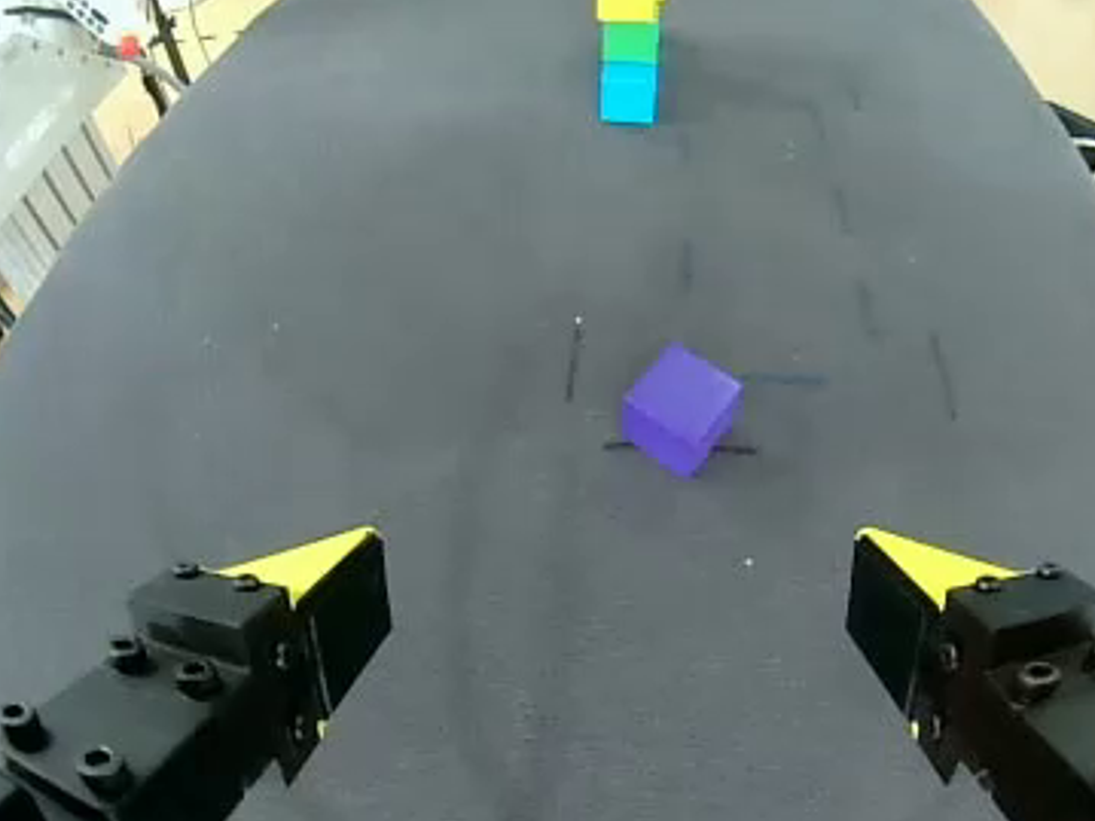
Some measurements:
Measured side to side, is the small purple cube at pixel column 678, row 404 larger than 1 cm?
yes
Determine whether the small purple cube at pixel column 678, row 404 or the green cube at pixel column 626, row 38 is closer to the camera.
small purple cube
